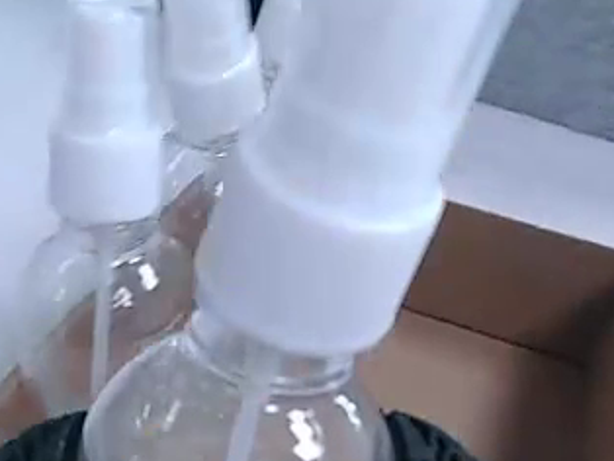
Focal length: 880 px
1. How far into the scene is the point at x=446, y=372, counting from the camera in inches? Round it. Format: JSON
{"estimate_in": 13}
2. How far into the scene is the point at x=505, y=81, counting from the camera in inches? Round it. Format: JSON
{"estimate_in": 20}
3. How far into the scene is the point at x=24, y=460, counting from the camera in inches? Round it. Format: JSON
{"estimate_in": 4}
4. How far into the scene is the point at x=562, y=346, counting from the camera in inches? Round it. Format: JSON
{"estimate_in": 13}
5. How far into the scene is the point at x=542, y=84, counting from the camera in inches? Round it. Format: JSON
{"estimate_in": 20}
